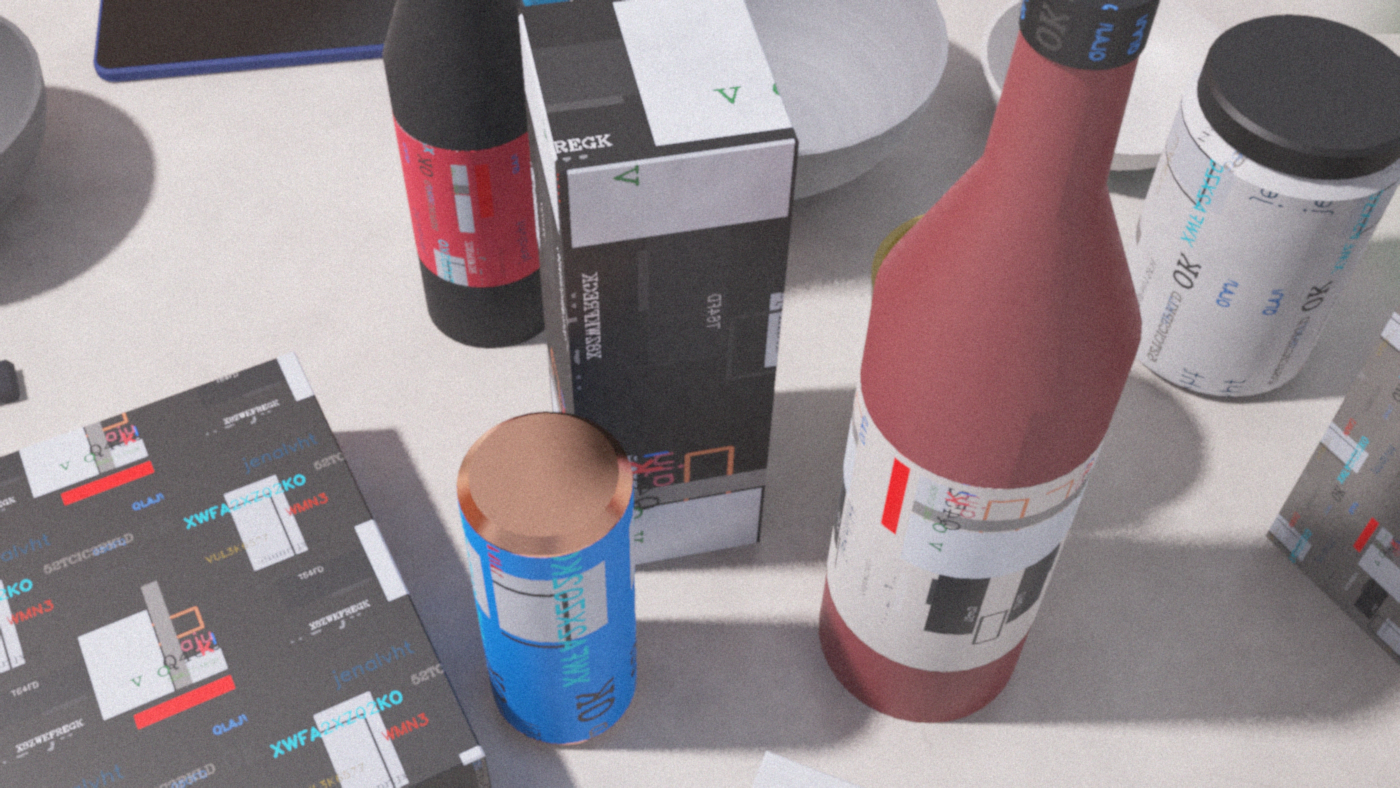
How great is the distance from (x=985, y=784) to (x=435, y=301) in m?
0.298

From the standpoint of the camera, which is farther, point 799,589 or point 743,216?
point 799,589

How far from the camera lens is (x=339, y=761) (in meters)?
0.485

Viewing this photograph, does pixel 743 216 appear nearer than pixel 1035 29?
No

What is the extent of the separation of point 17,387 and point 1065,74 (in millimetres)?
471

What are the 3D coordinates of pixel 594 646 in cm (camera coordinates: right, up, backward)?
(-3.4, -8.2, -49.5)

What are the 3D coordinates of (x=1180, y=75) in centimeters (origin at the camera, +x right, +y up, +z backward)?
(24.0, 15.9, -76.5)

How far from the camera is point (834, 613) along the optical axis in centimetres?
54.4

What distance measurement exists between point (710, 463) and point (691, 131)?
0.501ft

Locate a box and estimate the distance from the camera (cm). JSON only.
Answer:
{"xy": [663, 248], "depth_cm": 45.8}

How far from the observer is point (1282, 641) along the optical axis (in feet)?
1.905

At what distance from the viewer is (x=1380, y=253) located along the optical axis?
2.323 ft

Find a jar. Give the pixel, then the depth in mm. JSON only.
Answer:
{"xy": [1264, 201], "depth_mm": 562}

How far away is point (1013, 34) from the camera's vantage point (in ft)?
2.518

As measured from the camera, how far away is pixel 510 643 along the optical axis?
492 millimetres

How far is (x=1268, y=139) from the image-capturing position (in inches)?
21.57

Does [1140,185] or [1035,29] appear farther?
[1140,185]

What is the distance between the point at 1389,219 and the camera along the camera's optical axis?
2.369ft

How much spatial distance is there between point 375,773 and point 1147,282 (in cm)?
36.4
